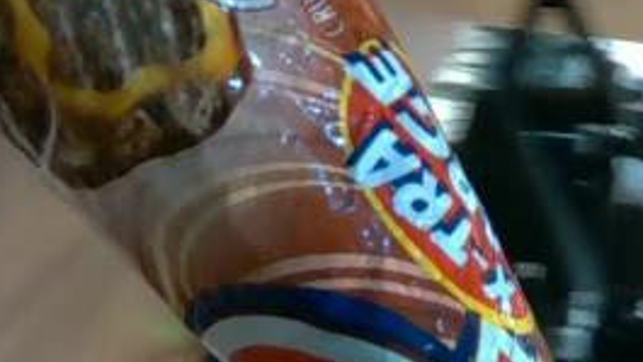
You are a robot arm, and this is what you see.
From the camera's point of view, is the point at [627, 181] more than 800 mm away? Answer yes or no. No.
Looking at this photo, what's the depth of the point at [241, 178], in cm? 6.6 cm.
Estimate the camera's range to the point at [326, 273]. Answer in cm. 6.6 cm.
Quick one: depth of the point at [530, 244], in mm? 259 mm.
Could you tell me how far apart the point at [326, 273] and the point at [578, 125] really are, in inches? 11.2 in.
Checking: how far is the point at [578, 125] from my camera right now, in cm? 32.7 cm.
